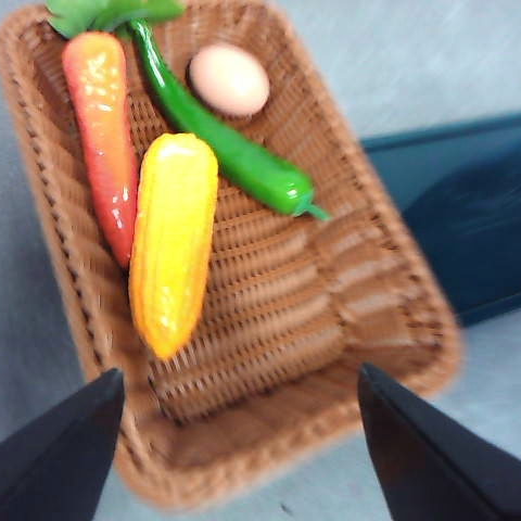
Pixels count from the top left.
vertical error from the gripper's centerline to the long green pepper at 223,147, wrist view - 2.7 cm up
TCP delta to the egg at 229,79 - 1.0 cm to the left / 6.9 cm up / 26.5 cm forward
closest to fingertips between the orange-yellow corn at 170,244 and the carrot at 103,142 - The orange-yellow corn
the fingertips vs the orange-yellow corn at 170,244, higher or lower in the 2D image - Lower
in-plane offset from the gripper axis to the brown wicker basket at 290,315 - 3.0 cm to the right / 7.6 cm down
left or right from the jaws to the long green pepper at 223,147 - Left
